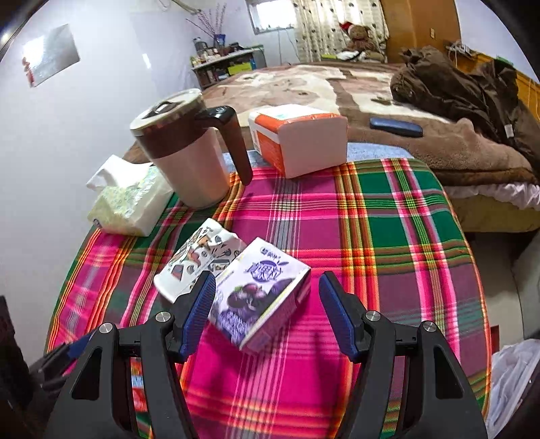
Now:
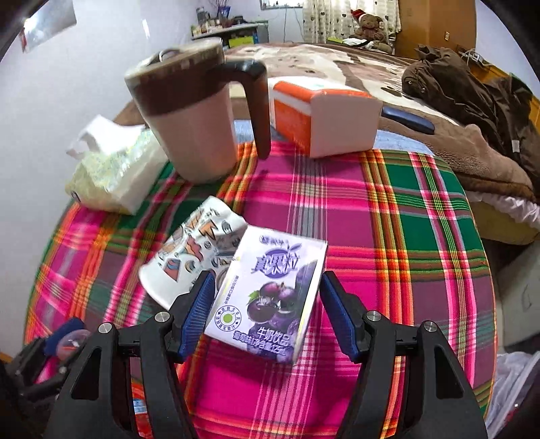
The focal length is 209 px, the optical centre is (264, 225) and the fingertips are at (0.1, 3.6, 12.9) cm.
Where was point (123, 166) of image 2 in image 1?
[136, 197]
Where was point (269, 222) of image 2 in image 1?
[252, 234]
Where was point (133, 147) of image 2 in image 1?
[144, 181]
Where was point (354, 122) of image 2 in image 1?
[322, 141]
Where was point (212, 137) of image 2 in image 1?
[204, 171]
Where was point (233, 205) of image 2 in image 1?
[224, 223]
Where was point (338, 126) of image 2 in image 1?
[307, 148]
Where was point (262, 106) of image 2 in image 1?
[237, 143]
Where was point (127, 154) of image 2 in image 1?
[139, 187]
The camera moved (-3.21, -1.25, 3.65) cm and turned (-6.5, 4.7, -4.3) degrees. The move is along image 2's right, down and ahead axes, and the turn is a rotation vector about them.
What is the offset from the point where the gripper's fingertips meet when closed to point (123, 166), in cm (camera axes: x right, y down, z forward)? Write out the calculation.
Match in image 1: (136, 197)
Lens distortion: too large to triangulate
Estimated depth ~ 16.7 cm
Right of the camera ~ -14.1 cm
Down from the camera ~ -5.8 cm
Offset = (right, down, depth) - fingertips = (-14.1, -5.8, 16.7) - (0.1, 3.6, 12.9) = (-14.2, -9.4, 3.8) cm
Is that point where the fingertips would close? no
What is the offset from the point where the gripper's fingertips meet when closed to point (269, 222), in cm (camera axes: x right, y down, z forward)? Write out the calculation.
Match in image 1: (252, 234)
Lens distortion: small
Without the rotation = (252, 234) rotated by (6.5, -4.7, 4.3) degrees = (235, 209)
Disparity in x = 235 - 269 = -34 px
Pixels from centre = 235 - 264 = -29 px
Depth = (focal length * move right - pixels from centre * move ahead) / disparity = (209 * (-3.21) - (-29) * 3.65) / (-34) = (-670.89 - (-105.85)) / (-34) = -565.04 / (-34) = 16.6 cm
Right of the camera = (x - centre x) * depth / focal length = (269 - 264) * 16.6 / 209 = 0.4 cm
Down from the camera = (y - centre y) * depth / focal length = (222 - 225) * 16.6 / 209 = -0.2 cm
Offset = (right, down, depth) - fingertips = (0.4, -0.2, 16.6) - (0.1, 3.6, 12.9) = (0.3, -3.8, 3.7) cm
Is that point where the fingertips would close? no
